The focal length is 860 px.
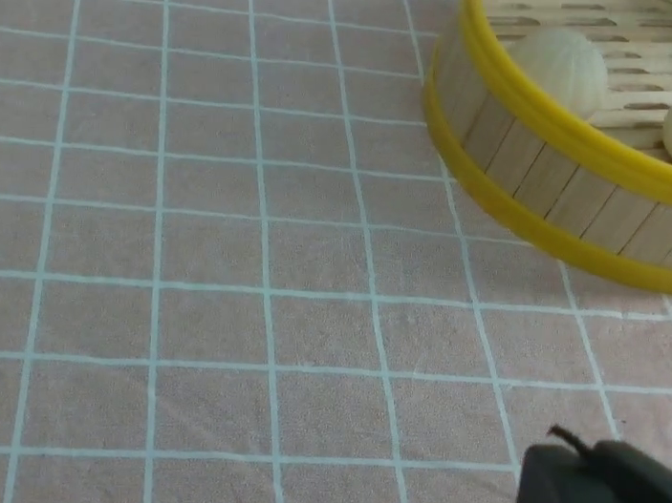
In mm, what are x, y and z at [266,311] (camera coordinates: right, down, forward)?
(-29, 26, 364)

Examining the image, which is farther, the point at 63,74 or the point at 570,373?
the point at 63,74

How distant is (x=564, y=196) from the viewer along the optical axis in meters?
0.41

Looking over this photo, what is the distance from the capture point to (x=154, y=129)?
0.42 m

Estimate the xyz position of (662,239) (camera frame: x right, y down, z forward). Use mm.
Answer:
(143, -5, 401)

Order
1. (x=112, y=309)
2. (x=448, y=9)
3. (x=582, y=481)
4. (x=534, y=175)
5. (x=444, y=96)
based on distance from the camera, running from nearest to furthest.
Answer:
1. (x=582, y=481)
2. (x=112, y=309)
3. (x=534, y=175)
4. (x=444, y=96)
5. (x=448, y=9)

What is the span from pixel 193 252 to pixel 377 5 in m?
0.23

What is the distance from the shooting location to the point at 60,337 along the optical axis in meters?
0.33

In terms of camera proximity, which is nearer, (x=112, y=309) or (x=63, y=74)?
(x=112, y=309)

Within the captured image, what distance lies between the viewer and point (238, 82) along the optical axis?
0.46 meters

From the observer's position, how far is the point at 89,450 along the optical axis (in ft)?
1.00

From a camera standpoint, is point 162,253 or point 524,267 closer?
point 162,253

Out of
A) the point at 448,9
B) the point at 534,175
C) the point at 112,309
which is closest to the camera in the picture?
the point at 112,309

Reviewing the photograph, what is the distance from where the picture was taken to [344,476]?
324 mm

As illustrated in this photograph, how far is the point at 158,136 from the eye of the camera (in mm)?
417

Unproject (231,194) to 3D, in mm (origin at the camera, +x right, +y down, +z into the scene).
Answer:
(-49, -27, 403)

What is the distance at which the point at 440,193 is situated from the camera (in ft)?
1.43

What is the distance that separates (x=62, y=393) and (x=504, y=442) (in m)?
0.17

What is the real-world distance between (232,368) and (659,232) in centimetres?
19.8

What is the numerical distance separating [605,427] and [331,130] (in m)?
0.19

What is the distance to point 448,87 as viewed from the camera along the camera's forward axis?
447mm

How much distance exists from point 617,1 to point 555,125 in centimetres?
18.3

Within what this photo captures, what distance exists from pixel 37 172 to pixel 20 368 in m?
0.10
